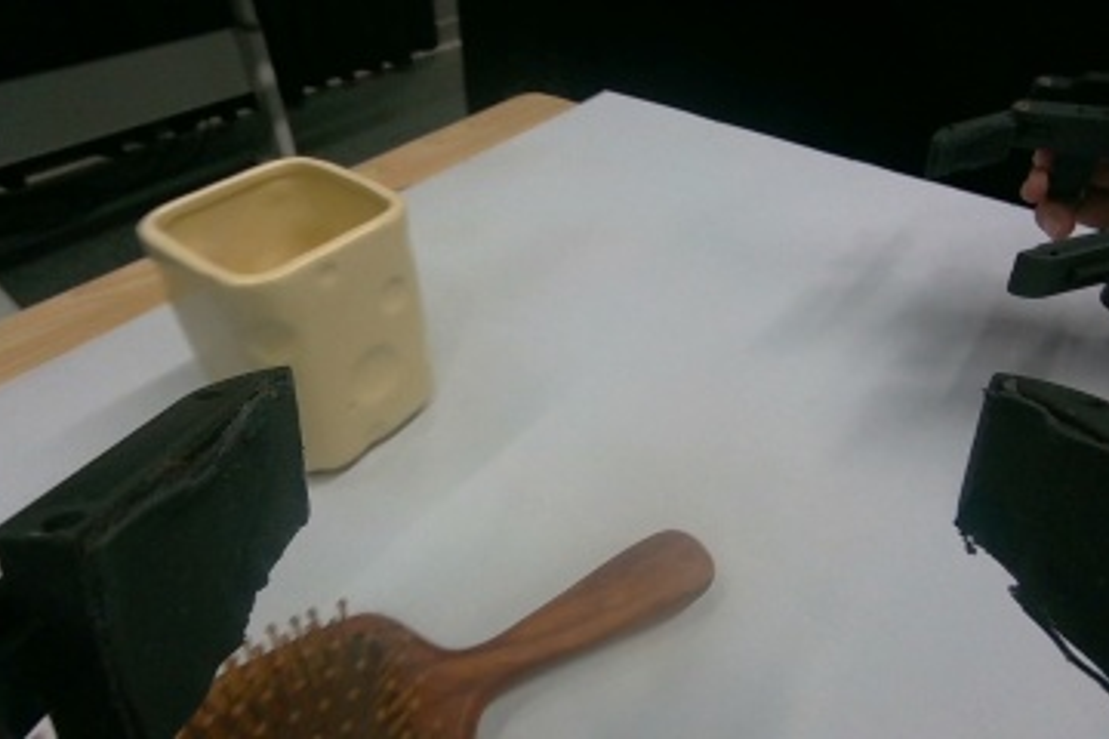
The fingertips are 0.170 meters off the tabletop.
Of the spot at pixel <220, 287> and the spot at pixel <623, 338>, the spot at pixel <623, 338> is lower.
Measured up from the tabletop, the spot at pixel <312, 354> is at 0.075 meters.
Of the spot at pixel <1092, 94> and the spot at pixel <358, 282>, the spot at pixel <358, 282> is lower.
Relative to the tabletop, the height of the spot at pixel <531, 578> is 0.000 meters.
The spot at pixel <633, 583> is 0.019 meters above the tabletop.
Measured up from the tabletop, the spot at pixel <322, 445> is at 0.025 meters.
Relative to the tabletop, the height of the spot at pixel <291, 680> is 0.027 meters.
